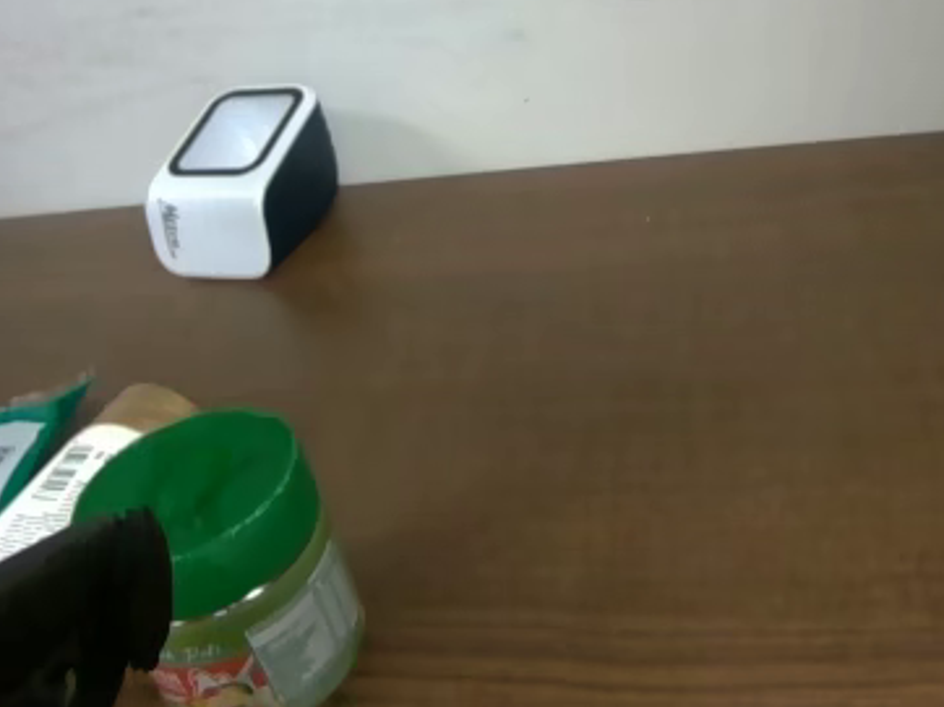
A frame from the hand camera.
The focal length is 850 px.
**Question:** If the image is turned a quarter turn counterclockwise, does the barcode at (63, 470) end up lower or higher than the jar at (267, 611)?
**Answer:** Lower

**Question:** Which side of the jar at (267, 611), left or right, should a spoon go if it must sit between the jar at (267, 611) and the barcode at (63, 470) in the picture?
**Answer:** Left

